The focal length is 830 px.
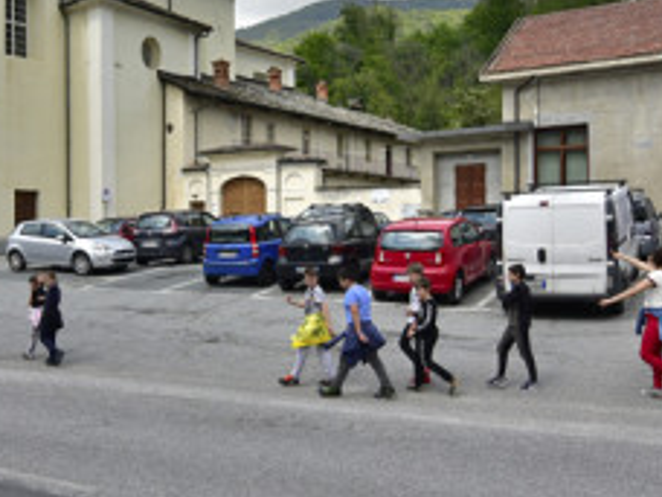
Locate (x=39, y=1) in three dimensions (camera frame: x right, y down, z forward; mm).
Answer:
(-12732, -10702, 33439)

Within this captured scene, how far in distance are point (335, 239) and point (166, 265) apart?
802 cm

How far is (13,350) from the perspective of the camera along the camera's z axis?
46.5ft

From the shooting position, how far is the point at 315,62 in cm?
7647

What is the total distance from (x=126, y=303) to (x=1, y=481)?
37.3 ft

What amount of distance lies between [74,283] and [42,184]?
13.7 meters

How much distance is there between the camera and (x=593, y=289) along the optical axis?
49.4 feet

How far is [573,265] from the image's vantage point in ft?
49.3

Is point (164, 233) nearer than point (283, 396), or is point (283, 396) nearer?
point (283, 396)

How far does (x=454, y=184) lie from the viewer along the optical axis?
30.7 meters

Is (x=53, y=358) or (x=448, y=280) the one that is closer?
(x=53, y=358)

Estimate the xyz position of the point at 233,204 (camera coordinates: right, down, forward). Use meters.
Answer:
(-3.99, -1.77, 32.92)

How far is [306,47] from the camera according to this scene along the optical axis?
7808cm

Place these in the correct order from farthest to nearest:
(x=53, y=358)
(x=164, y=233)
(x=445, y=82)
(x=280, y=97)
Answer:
1. (x=445, y=82)
2. (x=280, y=97)
3. (x=164, y=233)
4. (x=53, y=358)

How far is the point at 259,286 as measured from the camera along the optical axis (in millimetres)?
19543

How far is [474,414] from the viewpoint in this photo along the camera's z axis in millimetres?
9695

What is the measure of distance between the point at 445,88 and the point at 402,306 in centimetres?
5576

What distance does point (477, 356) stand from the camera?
12955mm

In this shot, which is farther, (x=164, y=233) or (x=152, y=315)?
(x=164, y=233)

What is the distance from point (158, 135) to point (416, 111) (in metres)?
34.1

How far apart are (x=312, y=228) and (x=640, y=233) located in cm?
666

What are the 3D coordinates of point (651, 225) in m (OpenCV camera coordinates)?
(6.90, -0.67, 20.04)

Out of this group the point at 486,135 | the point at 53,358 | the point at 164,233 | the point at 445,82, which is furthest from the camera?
the point at 445,82
